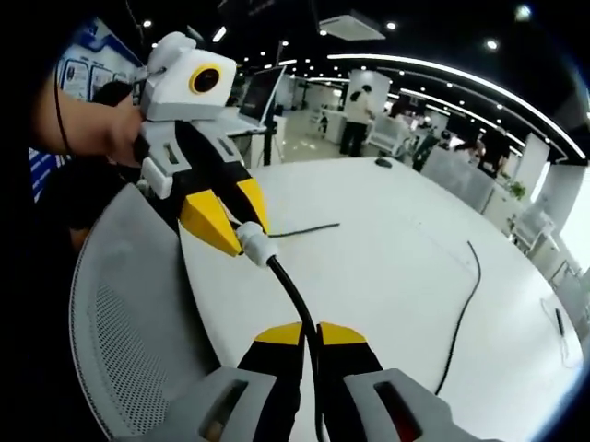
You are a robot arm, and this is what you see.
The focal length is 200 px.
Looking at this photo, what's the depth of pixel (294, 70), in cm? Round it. ~444 centimeters
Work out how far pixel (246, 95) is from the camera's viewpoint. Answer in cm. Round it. ~72 centimeters
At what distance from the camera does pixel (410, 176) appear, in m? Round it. ~0.91 meters
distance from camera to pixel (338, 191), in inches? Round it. ~24 inches
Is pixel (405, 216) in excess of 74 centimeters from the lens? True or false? false
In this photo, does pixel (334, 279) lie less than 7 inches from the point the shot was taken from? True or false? false
